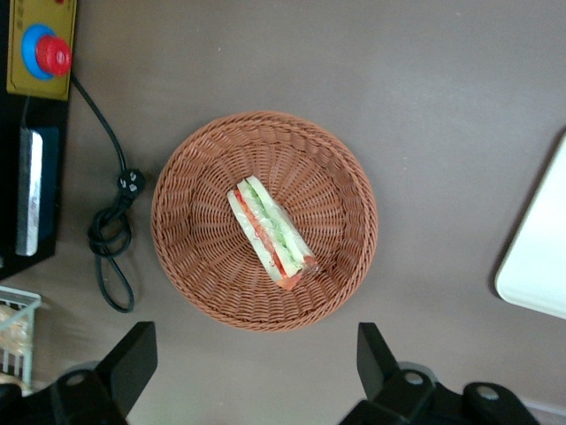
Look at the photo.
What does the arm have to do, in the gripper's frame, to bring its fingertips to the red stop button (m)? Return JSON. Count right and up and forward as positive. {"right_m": -0.252, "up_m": 0.195, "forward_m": 0.257}
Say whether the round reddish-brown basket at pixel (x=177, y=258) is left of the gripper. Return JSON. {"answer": true}
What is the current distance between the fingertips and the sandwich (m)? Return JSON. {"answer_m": 0.242}
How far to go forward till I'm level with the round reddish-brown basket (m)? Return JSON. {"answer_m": 0.307}
